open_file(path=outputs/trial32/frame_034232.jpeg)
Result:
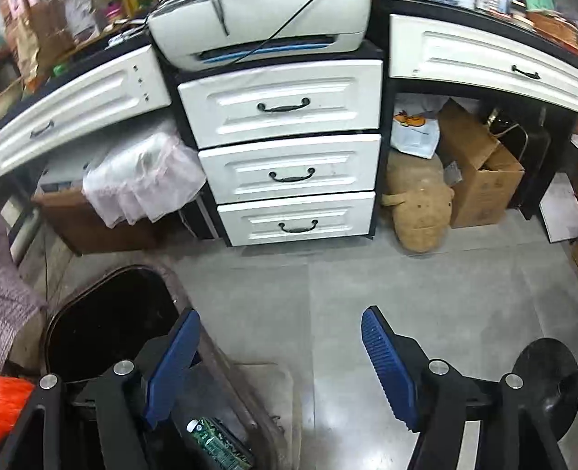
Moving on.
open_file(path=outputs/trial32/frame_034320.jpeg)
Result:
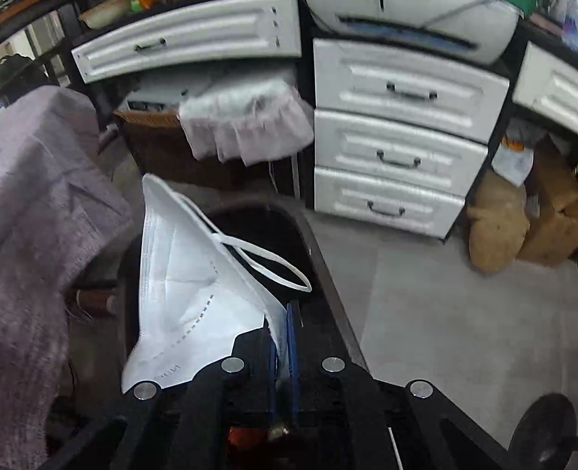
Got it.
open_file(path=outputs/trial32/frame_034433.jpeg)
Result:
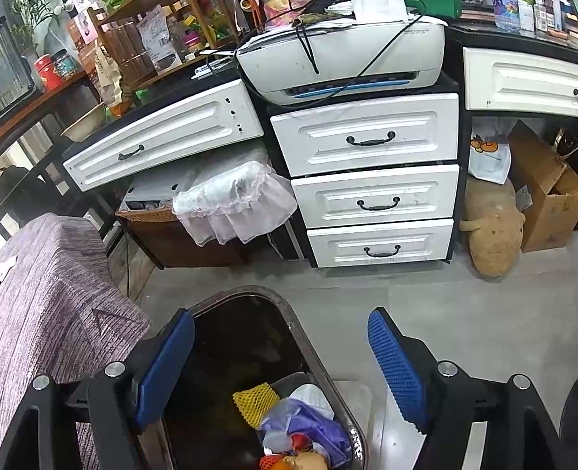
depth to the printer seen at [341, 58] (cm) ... 44
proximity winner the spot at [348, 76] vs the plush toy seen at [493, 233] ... spot at [348, 76]
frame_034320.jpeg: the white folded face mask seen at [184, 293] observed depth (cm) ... 15
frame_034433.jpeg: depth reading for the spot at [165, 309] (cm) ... 110
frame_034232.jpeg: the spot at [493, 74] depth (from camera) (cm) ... 46
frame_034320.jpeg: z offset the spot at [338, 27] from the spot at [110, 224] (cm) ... 21
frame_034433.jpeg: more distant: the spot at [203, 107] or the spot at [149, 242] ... spot at [149, 242]
